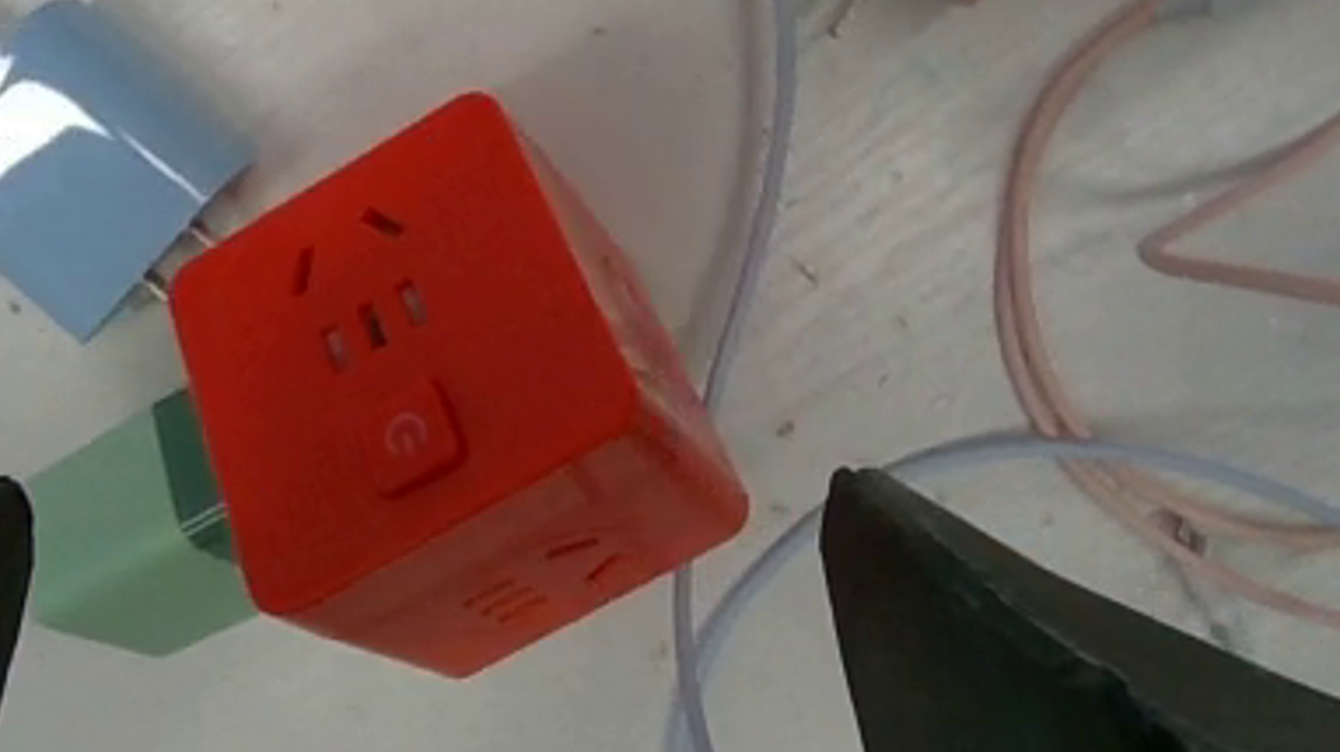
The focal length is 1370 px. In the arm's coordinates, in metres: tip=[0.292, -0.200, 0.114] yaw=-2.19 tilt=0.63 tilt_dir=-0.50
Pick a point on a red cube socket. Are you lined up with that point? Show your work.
Red cube socket: at (456, 424)
Spot straight below the gripper: (458, 403)
Offset right in the picture ≈ 0.000 m
Offset up in the picture ≈ -0.004 m
Picture right, in the arm's axes = (cos(yaw), sin(yaw)) = (cos(-2.19), sin(-2.19)) = (-0.580, -0.814)
Picture up, in the arm's axes = (-sin(yaw), cos(yaw)) = (0.814, -0.580)
Move = offset right × picture right + offset up × picture up = 0.000 × (-0.580, -0.814) + (-0.004) × (0.814, -0.580) = (-0.003, 0.002) m
New position = tip + move = (0.292, -0.200) + (-0.003, 0.002) = (0.289, -0.198) m
Distance to move = √((-0.003)² + 0.002²) = 0.004 m
Lined up (within 0.02 m)? 0.004 < 0.02, so yes
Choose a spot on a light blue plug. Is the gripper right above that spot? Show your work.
Light blue plug: at (75, 159)
Spot straight below the gripper: (458, 403)
Offset right in the picture ≈ -0.067 m
Offset up in the picture ≈ 0.023 m
Picture right, in the arm's axes = (cos(yaw), sin(yaw)) = (cos(-2.19), sin(-2.19)) = (-0.580, -0.814)
Picture up, in the arm's axes = (-sin(yaw), cos(yaw)) = (0.814, -0.580)
Move = offset right × picture right + offset up × picture up = -0.067 × (-0.580, -0.814) + 0.023 × (0.814, -0.580) = (0.058, 0.041) m
New position = tip + move = (0.292, -0.200) + (0.058, 0.041) = (0.350, -0.159) m
Distance to move = √(0.058² + 0.041²) = 0.071 m
Lined up (within 0.02 m)? 0.071 ≥ 0.02, so no
